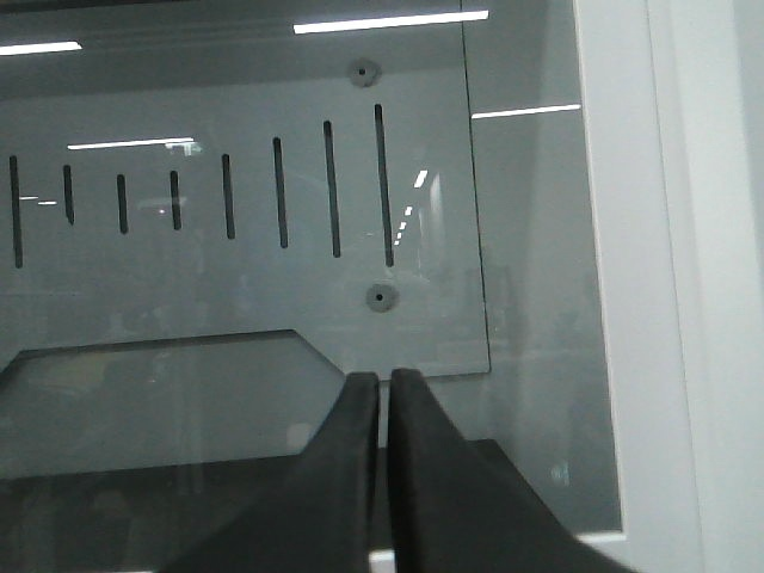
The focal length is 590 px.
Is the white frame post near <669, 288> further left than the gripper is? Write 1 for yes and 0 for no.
0

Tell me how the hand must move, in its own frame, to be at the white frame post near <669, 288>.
right: 15.6 cm, down: 5.4 cm, forward: 19.2 cm

